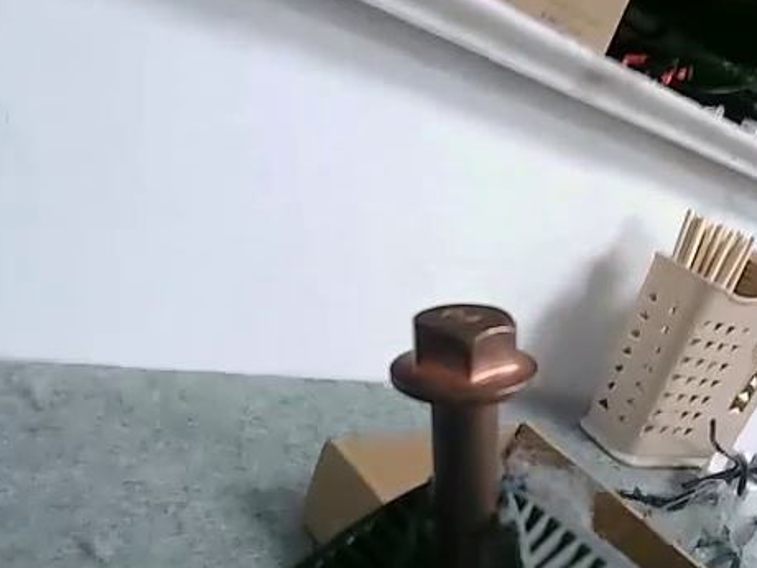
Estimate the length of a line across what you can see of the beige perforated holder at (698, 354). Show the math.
True size ~ 15.7 cm
Edge pixels: (652, 465), (728, 294)
Size in pixels = sqrt((728 - 652)**2 + (465 - 294)**2) = 187 px
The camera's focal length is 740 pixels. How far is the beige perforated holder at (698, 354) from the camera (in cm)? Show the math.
Distance from the camera = focal length * true size / size in pixels = 740 * 15.7 / 187 = 62.1 cm
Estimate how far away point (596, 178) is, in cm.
58.9
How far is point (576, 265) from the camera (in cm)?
62.4
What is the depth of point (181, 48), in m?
0.381
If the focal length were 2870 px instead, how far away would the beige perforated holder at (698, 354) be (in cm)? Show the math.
Distance from the camera = focal length * true size / size in pixels = 2870 * 15.7 / 187 = 241.0 cm
